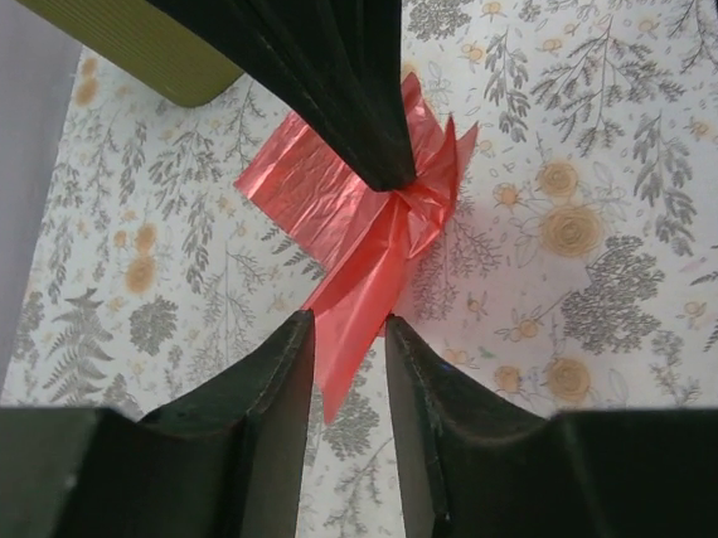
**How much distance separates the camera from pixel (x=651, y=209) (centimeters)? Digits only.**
34.2

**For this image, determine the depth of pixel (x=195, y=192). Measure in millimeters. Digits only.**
511

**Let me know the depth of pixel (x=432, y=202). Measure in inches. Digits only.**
5.6

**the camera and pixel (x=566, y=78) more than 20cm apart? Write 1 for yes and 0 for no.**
1

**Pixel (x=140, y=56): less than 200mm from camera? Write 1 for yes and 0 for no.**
0

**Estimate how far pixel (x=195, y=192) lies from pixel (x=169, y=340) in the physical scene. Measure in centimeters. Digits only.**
15.4

